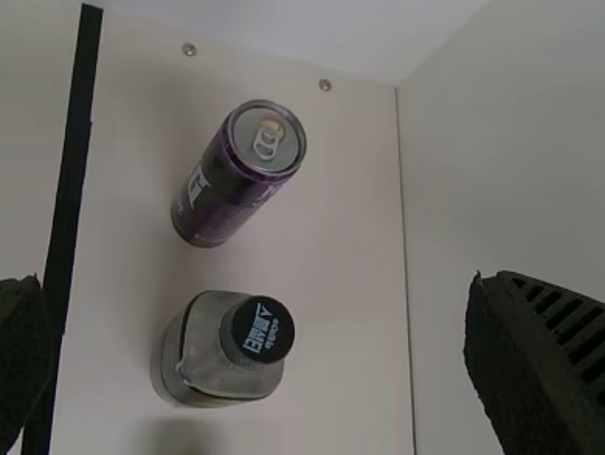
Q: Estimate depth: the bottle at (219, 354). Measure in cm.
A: 35.0 centimetres
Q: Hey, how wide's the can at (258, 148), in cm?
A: 5.3 centimetres
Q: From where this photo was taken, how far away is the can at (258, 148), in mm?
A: 389 millimetres
